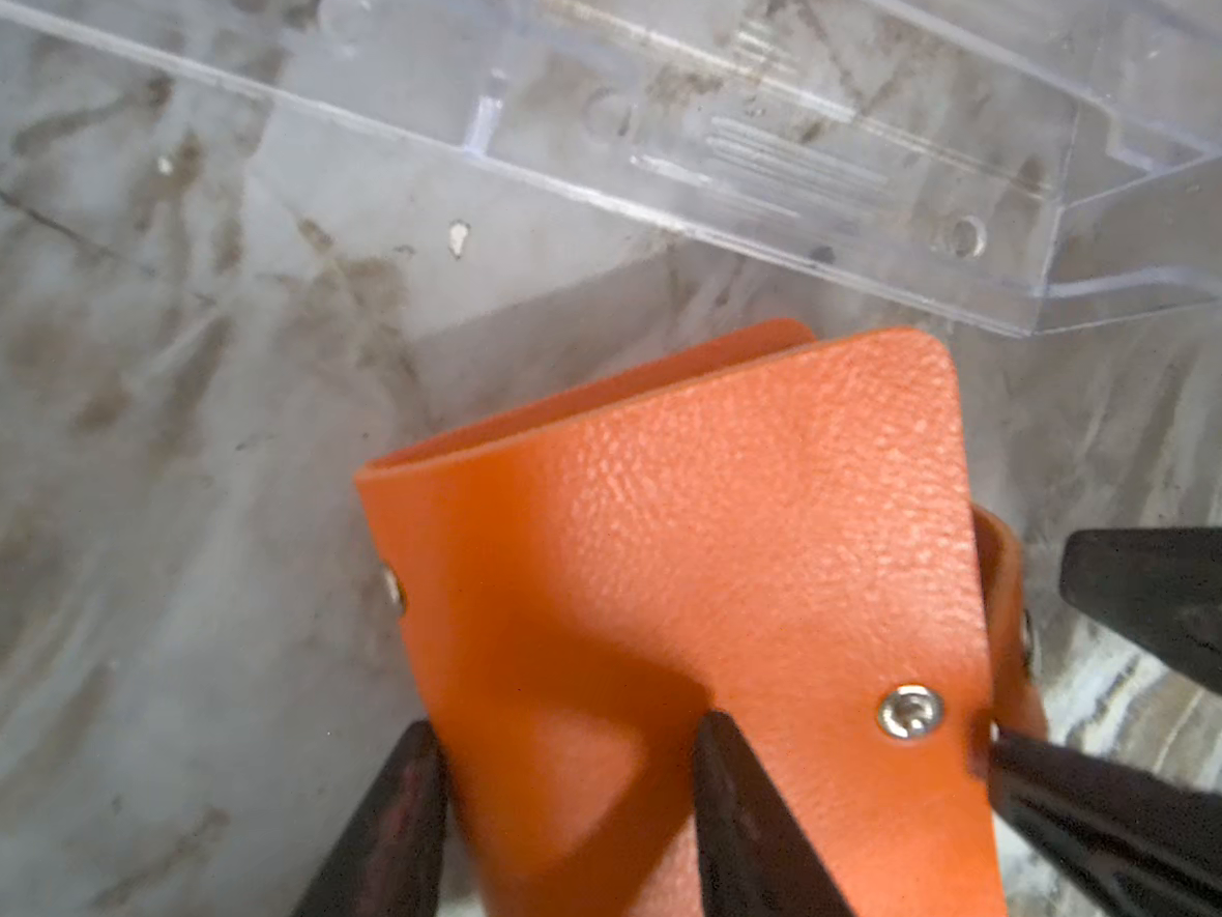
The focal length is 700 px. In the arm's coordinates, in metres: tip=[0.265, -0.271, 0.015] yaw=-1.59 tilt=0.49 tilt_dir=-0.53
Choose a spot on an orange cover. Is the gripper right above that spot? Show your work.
Orange cover: pixel (687, 539)
Going straight down, the gripper lands at: (561, 772)
Error right in the picture ≈ 0.013 m
Error up in the picture ≈ 0.031 m
Picture right, in the arm's axes = (cos(yaw), sin(yaw)) = (cos(-1.59), sin(-1.59)) = (-0.019, -1.000)
Picture up, in the arm's axes = (-sin(yaw), cos(yaw)) = (1.000, -0.019)
Move = error right * picture right + error up * picture up = 0.013 * (-0.019, -1.000) + 0.031 * (1.000, -0.019) = (0.031, -0.014) m
New position = tip + move = (0.265, -0.271) + (0.031, -0.014) = (0.296, -0.285) m
Distance to move = sqrt(0.031^2 + (-0.014)^2) = 0.034 m
Lined up (within 0.02 m)? 0.034 >= 0.02, so no
